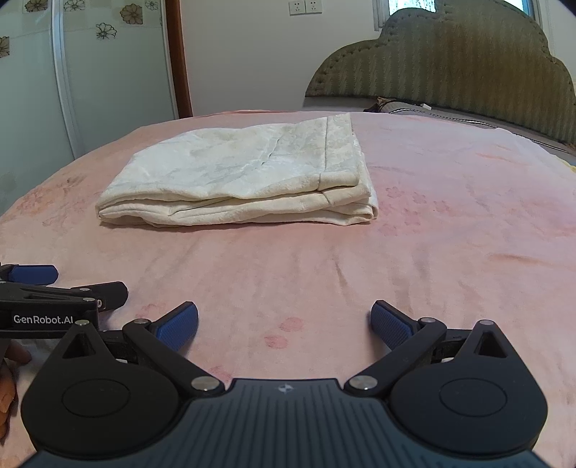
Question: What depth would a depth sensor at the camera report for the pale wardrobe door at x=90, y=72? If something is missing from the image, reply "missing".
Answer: 715 millimetres

